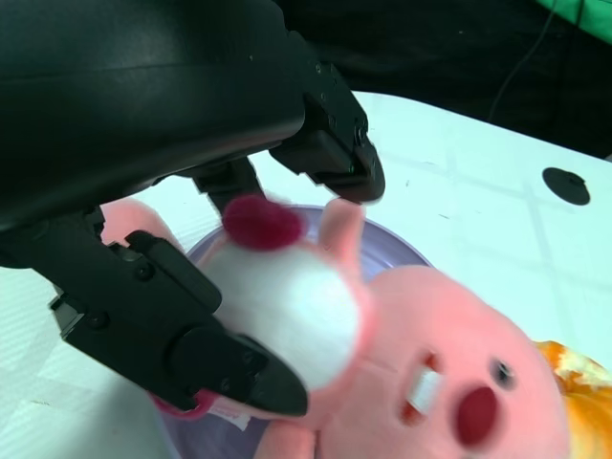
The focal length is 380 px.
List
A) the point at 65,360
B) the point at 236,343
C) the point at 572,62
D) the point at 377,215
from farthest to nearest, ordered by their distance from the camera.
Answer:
the point at 572,62 > the point at 377,215 > the point at 65,360 > the point at 236,343

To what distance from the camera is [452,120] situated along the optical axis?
0.464m

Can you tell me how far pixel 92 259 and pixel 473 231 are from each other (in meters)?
0.338

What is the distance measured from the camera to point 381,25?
2.135ft

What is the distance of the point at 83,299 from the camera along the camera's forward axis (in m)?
0.074

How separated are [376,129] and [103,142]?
1.241 ft

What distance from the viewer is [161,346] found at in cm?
8.4

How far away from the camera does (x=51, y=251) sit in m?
0.070

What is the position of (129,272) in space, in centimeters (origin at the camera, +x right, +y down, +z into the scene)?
(-3.9, 0.9, 8.1)

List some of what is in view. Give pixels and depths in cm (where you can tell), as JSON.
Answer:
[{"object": "plate", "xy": [398, 241], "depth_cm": 28.8}, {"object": "doll", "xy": [431, 364]}]

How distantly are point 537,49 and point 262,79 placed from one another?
0.736m

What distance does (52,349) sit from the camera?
22.1 centimetres

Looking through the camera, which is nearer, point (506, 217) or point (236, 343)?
point (236, 343)

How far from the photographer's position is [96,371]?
21.9cm

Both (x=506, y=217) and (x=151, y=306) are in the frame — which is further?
(x=506, y=217)

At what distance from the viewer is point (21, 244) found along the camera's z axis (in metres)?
0.067

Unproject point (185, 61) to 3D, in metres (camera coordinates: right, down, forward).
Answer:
(-0.023, -0.030, 0.068)

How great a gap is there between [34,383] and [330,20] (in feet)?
2.165
